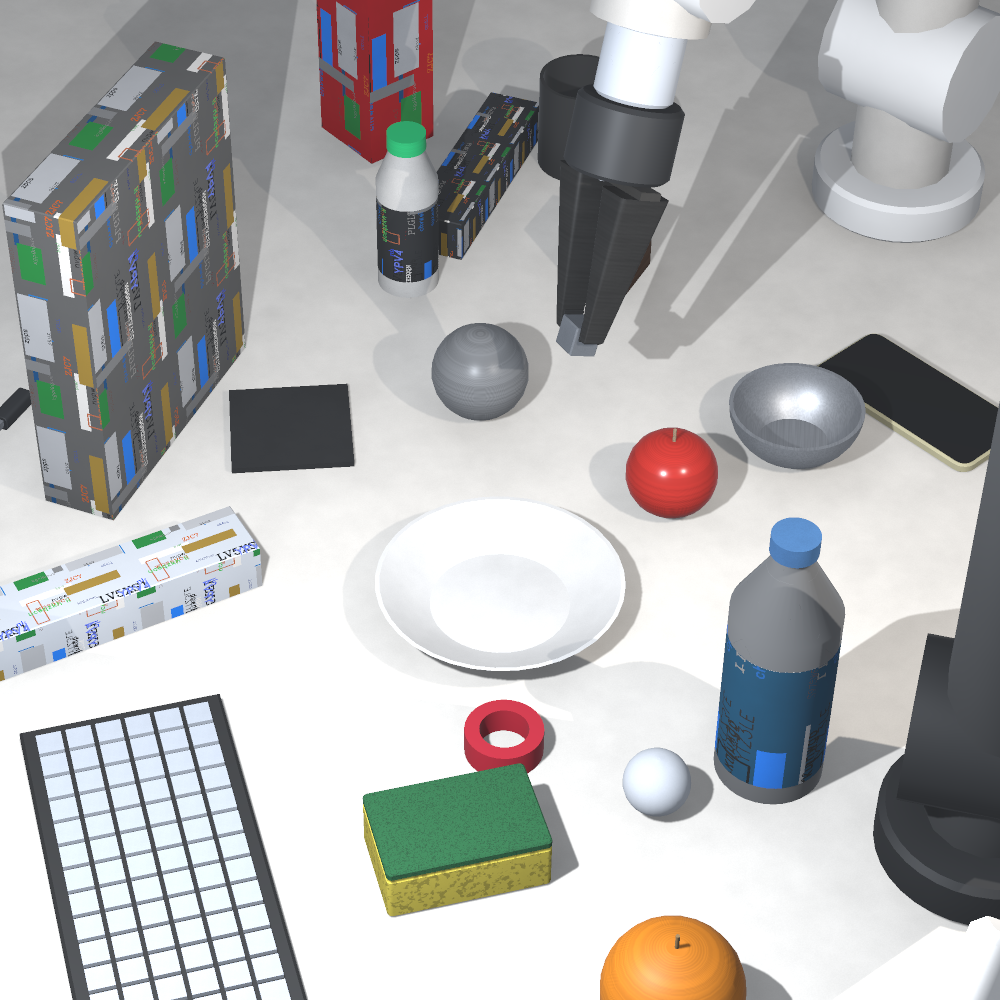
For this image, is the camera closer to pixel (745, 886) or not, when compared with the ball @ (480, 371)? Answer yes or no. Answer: Yes
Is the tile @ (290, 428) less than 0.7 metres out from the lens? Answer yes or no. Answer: No
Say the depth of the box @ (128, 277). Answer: About 1.69 metres
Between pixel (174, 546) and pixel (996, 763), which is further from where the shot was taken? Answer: Pixel (174, 546)
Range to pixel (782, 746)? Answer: About 1.55 metres
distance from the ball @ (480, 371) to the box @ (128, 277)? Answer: About 0.27 metres
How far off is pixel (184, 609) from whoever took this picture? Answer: About 1.70 metres
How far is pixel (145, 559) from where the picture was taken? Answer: About 1.69 metres
